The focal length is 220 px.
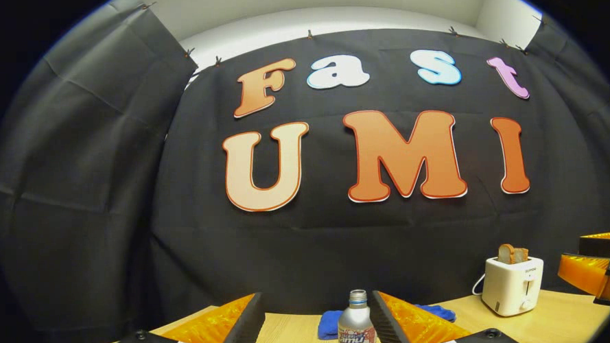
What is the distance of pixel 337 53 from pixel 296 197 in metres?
0.745

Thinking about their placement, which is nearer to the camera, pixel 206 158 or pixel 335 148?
pixel 335 148

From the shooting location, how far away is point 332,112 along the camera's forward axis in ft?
2.265

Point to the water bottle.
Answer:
[356, 337]

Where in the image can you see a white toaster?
(512, 285)

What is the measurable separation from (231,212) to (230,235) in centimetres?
8.1

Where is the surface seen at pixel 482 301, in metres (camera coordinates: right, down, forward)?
(0.543, 0.414, 0.378)

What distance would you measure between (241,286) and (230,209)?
27.4cm

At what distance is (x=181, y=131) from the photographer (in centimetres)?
86.3

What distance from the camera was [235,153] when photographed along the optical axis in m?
0.731

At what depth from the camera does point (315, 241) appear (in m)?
0.556

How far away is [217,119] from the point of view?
0.870 metres

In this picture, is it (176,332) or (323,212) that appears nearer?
(176,332)

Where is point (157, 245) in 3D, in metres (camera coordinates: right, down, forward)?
(-0.530, 0.271, 0.608)

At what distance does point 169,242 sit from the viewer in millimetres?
619

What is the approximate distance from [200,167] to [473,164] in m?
0.917

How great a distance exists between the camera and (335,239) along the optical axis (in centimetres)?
54.8

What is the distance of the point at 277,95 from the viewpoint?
32.34 inches

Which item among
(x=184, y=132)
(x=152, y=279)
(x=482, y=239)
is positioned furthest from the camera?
(x=184, y=132)
